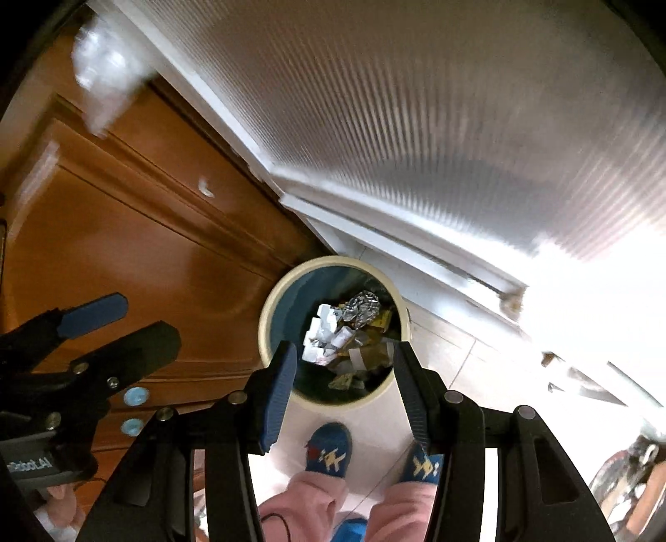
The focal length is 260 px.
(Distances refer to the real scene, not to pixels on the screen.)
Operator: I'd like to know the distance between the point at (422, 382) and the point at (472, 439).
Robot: approximately 3.2 centimetres
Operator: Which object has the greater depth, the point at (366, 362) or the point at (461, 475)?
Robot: the point at (366, 362)
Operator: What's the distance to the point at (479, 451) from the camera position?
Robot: approximately 5.1 centimetres
